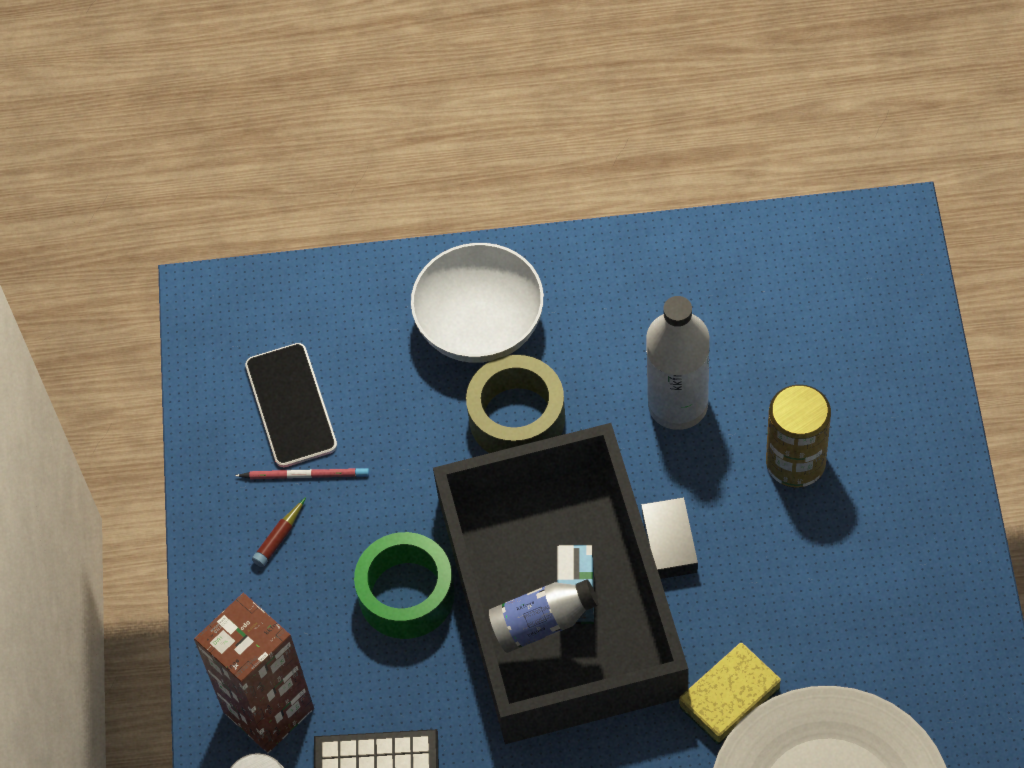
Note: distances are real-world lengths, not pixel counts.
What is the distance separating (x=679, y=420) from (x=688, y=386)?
0.074m

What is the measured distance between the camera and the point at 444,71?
3.984m

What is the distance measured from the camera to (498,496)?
289.5 centimetres

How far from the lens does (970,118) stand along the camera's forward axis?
3.887 m

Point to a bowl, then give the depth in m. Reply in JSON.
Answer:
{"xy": [477, 302], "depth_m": 3.017}

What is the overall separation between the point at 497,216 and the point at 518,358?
949 mm

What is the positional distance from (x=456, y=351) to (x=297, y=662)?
468mm

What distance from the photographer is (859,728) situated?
273.1 cm

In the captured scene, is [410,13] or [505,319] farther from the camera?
[410,13]

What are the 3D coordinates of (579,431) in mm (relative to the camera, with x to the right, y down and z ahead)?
(73, 52, 2847)

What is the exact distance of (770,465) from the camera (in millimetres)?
2870

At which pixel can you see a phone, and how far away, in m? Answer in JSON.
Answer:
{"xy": [291, 405], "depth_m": 2.960}

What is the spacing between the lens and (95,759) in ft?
11.124

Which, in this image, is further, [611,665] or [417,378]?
[417,378]

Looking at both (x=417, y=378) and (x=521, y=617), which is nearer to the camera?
(x=521, y=617)

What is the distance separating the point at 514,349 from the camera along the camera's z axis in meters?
2.935

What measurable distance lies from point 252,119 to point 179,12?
24.1 centimetres

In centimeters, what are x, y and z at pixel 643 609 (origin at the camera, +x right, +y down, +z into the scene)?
(14.1, 24.2, 281.8)

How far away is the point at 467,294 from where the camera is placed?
3021 mm
